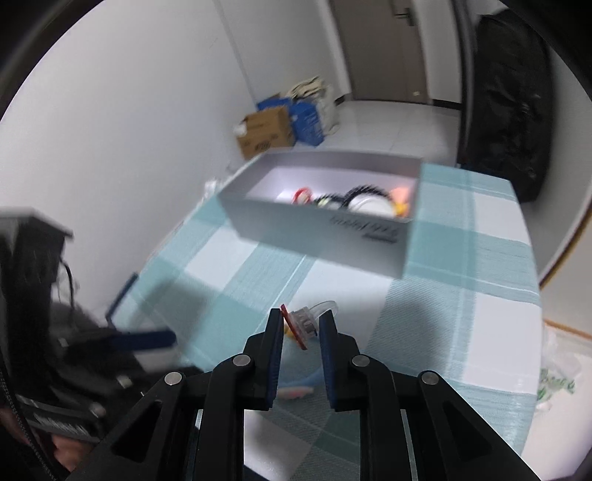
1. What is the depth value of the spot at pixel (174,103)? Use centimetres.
Looks like 74.2 cm.
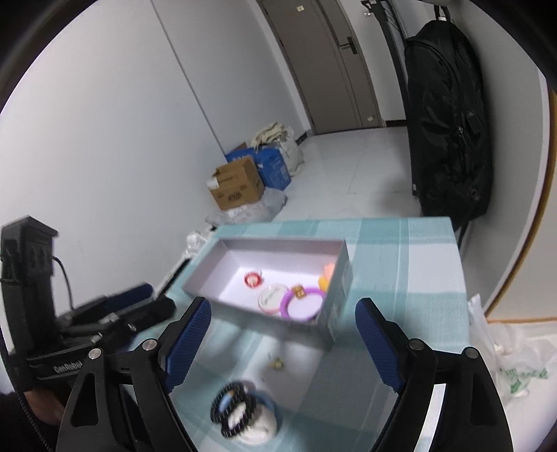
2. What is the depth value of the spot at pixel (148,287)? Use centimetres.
Looks like 18.9 cm.
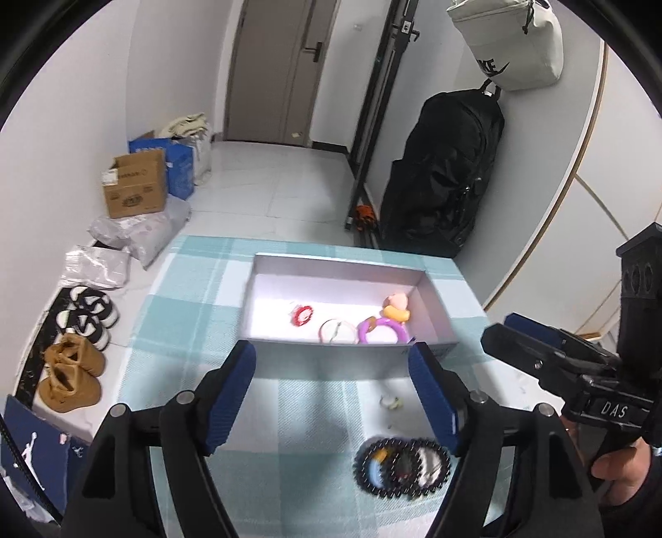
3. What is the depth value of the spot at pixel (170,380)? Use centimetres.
Looks like 17.9 cm.
